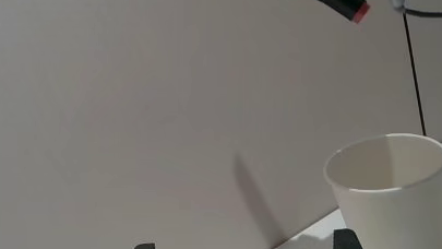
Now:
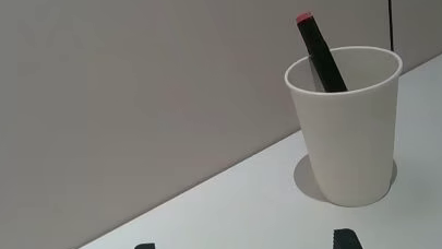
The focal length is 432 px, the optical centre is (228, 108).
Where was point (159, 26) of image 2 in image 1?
[200, 125]
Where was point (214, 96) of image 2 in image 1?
[256, 189]
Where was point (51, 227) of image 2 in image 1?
out of view
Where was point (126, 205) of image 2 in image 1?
out of view
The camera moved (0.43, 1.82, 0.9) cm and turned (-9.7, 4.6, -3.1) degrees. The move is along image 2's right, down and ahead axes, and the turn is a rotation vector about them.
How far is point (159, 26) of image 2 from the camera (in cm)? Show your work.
Match in image 1: (200, 125)
Lens distortion: small
Without the rotation = (200, 125) rotated by (9.7, -4.6, 3.1) degrees = (166, 49)
Disparity in y = 49 - 26 = 23 px
Pixels from centre = 49 - 108 = -59 px
Depth = (focal length * move down - pixels from centre * move ahead) / disparity = (432 * 1.82 - (-59) * 0.9) / 23 = (786.24 - (-53.1)) / 23 = 839.34 / 23 = 36.5 cm
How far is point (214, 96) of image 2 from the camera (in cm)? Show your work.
Match in image 1: (256, 189)
Lens distortion: small
Without the rotation = (256, 189) rotated by (9.7, -4.6, 3.1) degrees = (219, 115)
Disparity in y = 115 - 96 = 19 px
Pixels from centre = 115 - 108 = 7 px
Depth = (focal length * move down - pixels from centre * move ahead) / disparity = (432 * 1.82 - 7 * 0.9) / 19 = (786.24 - 6.3) / 19 = 779.94 / 19 = 41.0 cm
